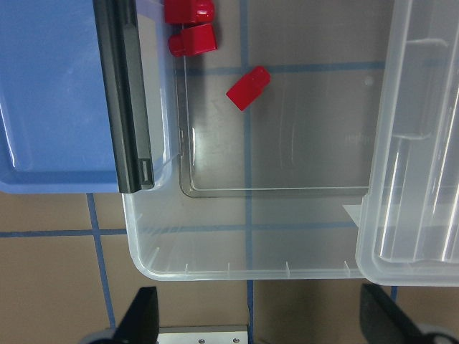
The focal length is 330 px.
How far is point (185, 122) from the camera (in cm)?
46.4
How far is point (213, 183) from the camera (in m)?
0.492
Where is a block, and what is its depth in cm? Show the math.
Pixel: (249, 87)
Opposite edges: (233, 102), (267, 71)
Span in pixels = sqrt((267 - 233)^2 + (102 - 71)^2) = 46 px
Real span: about 5.8 cm
Distance from the camera = focal length * real span / span in pixels = 330 * 5.8 / 46 = 41.6 cm
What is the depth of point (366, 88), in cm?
44.9
